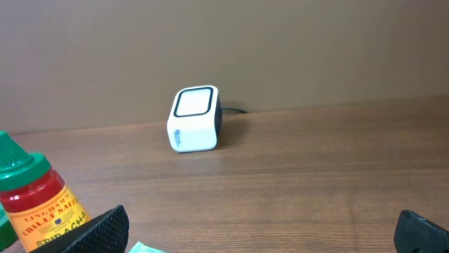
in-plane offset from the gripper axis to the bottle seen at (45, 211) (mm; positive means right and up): -185, -96
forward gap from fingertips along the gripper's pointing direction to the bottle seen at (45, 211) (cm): 10.7
